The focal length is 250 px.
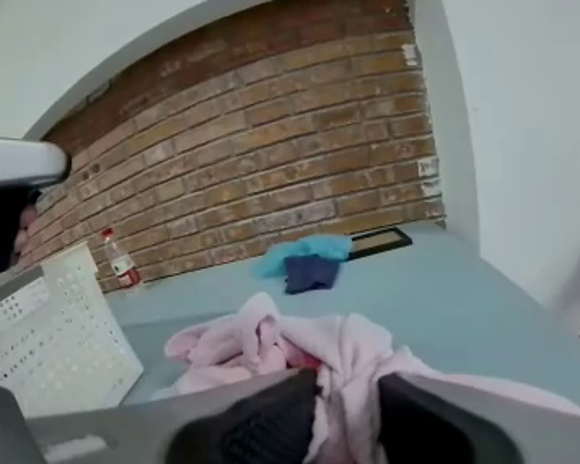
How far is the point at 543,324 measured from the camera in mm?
174

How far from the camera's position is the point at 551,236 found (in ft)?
1.247

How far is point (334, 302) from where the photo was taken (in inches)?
15.09

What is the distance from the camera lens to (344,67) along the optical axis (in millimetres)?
569

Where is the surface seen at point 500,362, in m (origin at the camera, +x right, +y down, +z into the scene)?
(0.202, 0.128, 0.165)

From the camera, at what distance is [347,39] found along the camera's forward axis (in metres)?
0.546

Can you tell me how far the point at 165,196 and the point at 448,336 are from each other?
820 millimetres

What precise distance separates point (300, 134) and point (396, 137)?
0.835 ft

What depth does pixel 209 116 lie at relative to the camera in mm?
673

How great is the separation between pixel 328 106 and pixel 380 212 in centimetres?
31.8

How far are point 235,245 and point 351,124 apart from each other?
48.1 centimetres

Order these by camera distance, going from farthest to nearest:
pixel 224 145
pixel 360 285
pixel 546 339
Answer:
pixel 224 145
pixel 360 285
pixel 546 339

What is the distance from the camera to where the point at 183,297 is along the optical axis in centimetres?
63.5

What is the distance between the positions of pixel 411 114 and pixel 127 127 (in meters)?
0.847

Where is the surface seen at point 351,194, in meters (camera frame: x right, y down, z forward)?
(0.164, -0.105, 0.657)

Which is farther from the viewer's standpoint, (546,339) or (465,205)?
(465,205)

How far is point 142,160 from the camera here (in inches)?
29.45

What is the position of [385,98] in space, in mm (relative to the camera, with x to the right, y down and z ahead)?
(233, -353, 570)

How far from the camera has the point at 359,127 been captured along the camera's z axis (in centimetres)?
60.5

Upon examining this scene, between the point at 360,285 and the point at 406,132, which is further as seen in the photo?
the point at 406,132

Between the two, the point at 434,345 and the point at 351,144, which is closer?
the point at 434,345

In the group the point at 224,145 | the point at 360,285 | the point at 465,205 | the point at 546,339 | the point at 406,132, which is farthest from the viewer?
the point at 224,145

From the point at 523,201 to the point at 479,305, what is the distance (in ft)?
1.095
